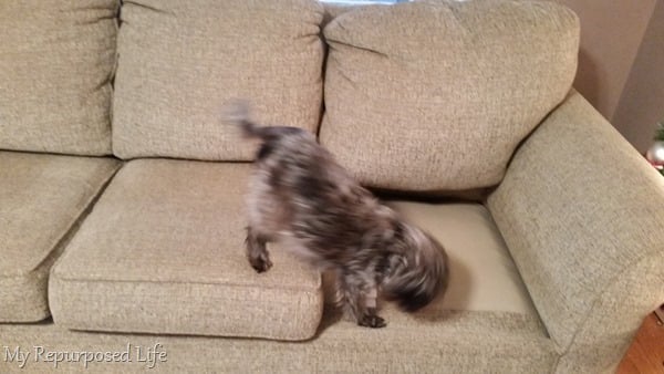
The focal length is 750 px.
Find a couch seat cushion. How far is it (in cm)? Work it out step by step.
Position in the image: (179, 261)
Edge pixels: (71, 241), (321, 290)
Apparent size = √((321 − 71)² + (290 − 241)²) = 255 px
Physical size ≈ 58.0 cm
Distance = focal length × physical size ÷ apparent size = 750 × 58.0 ÷ 255 = 170.6 cm
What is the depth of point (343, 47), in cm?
202.6
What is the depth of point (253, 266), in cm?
171.3
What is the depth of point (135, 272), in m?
1.677
